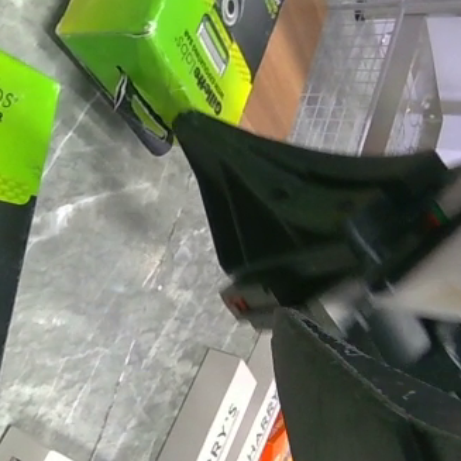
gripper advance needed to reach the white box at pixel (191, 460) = 6.9 cm
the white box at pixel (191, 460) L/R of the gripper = right
